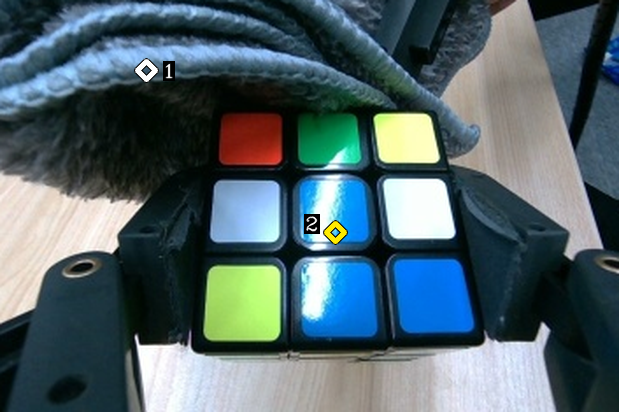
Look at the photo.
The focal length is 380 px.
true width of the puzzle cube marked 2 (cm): 6
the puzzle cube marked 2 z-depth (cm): 9
